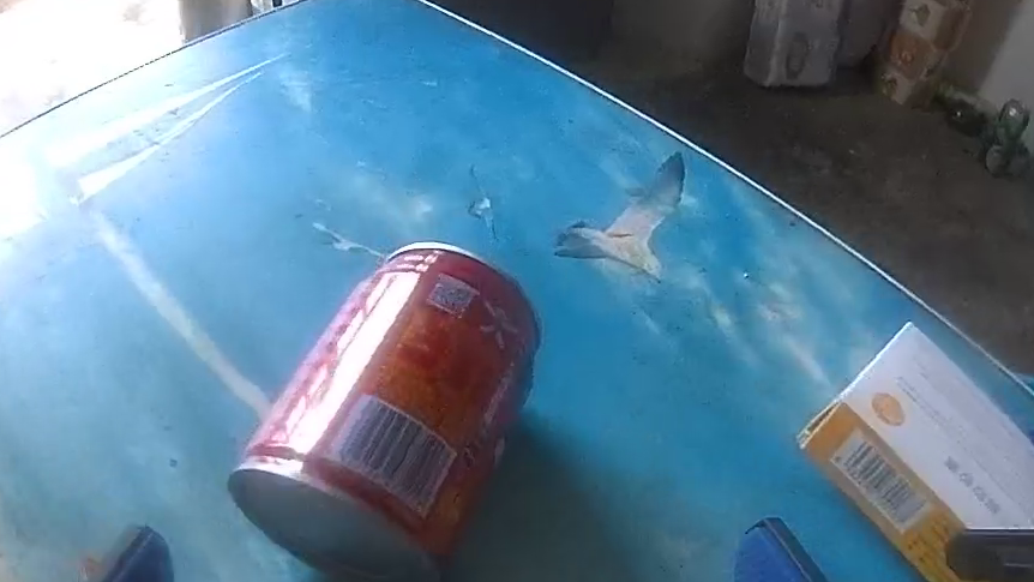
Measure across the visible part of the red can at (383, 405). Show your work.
Physical size ≈ 5.8 cm
Endpoints: (302, 363), (496, 463)
Apparent size = √((496 - 302)² + (463 - 363)²) = 218 px
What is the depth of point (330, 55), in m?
0.409
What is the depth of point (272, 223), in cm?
31.4
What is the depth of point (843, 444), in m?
0.224
